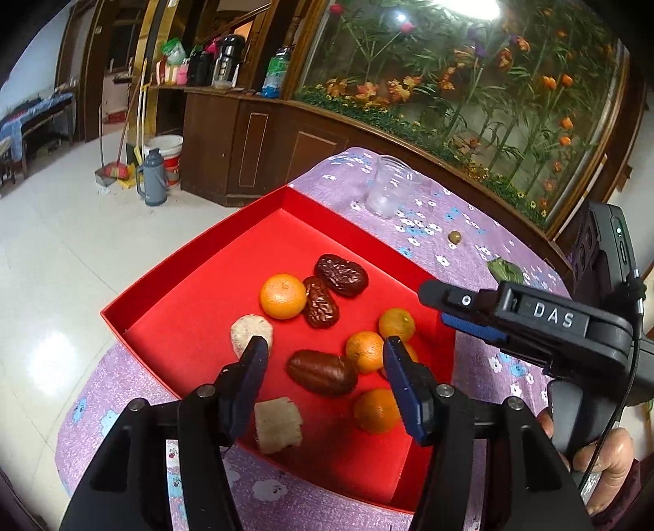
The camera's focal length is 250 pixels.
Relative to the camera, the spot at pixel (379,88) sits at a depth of 101.1cm.
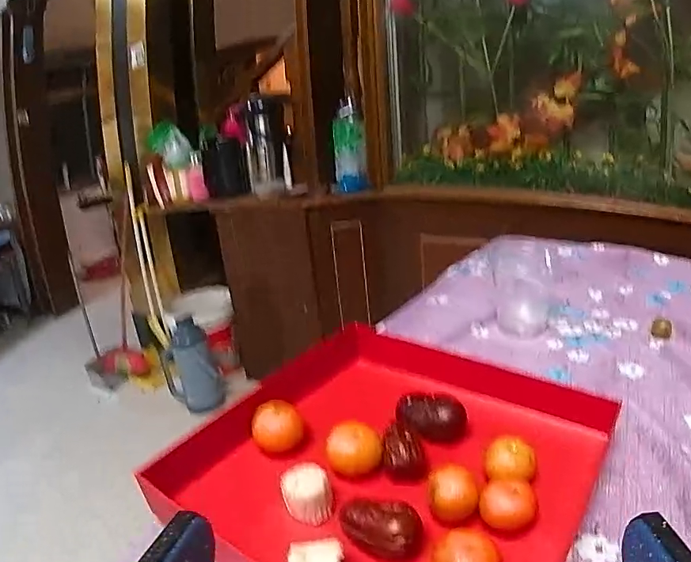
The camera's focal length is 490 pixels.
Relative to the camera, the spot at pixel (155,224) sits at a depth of 204.2cm.
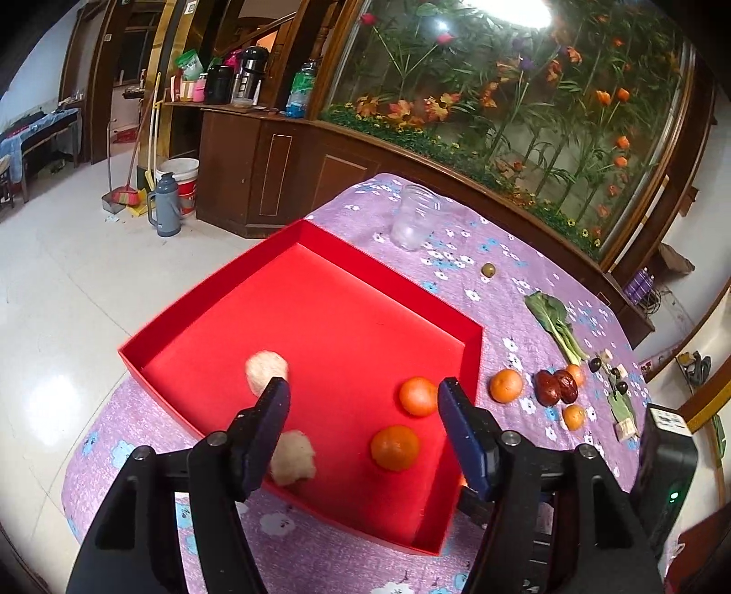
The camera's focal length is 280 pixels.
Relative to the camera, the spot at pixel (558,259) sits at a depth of 124.0cm.
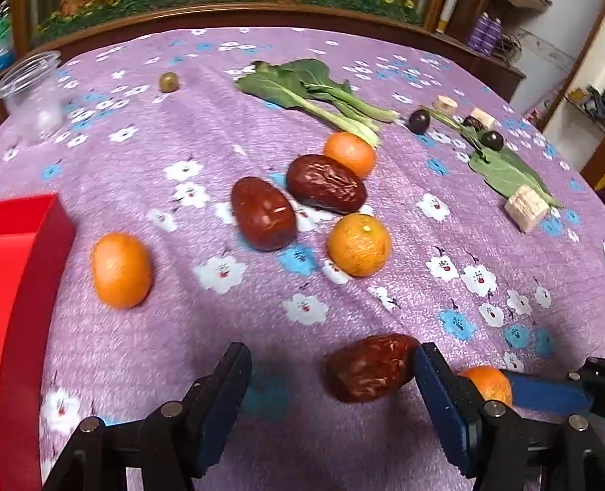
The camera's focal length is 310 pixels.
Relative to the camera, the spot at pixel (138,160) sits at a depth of 20.6cm.
